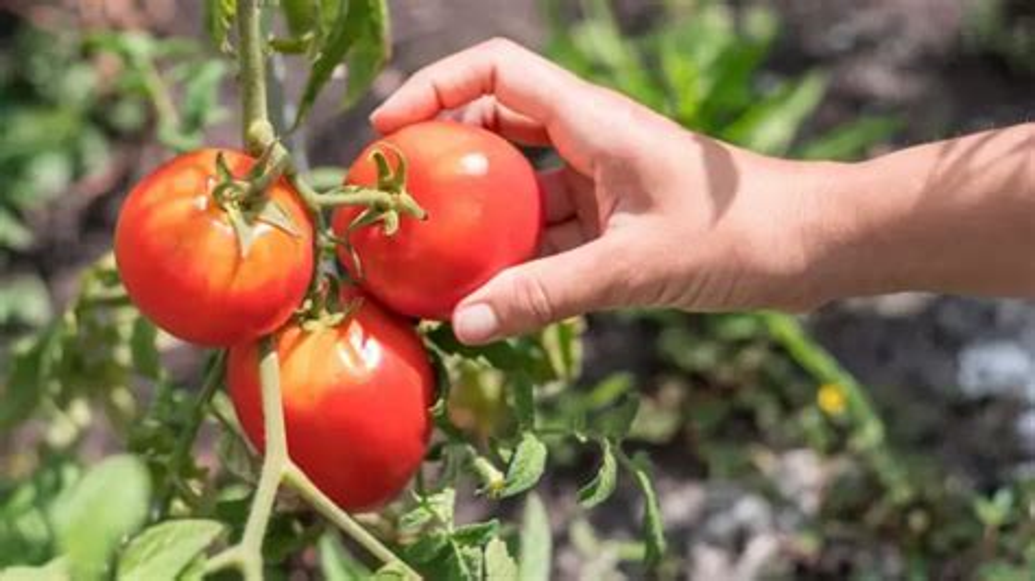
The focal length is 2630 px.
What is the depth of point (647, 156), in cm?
98.6
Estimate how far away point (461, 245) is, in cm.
91.7
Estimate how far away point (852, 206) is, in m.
1.003
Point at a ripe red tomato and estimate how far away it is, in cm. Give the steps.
Position in the image: (346, 402)
Endpoints: (276, 339), (415, 468)
Size in pixels = sqrt((415 - 276)^2 + (468 - 339)^2) = 190 px
Physical size ≈ 6.6 cm
Depth = focal length * physical size / size in pixels = 2630 * 6.6 / 190 = 91.4 cm
